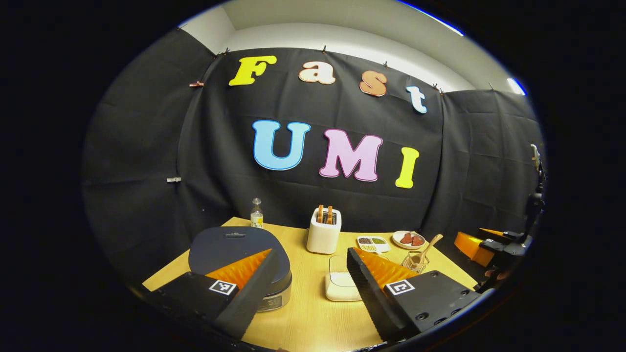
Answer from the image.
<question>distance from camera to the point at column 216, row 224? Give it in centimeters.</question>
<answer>81.9 cm.</answer>
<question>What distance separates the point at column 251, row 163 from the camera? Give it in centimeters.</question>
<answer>84.6 cm.</answer>
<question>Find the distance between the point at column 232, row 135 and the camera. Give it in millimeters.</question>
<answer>805 mm.</answer>
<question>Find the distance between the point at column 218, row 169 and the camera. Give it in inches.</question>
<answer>31.1 in.</answer>
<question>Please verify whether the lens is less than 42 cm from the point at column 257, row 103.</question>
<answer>Nope.</answer>
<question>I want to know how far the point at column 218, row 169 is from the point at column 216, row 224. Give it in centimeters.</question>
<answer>39.5 cm.</answer>
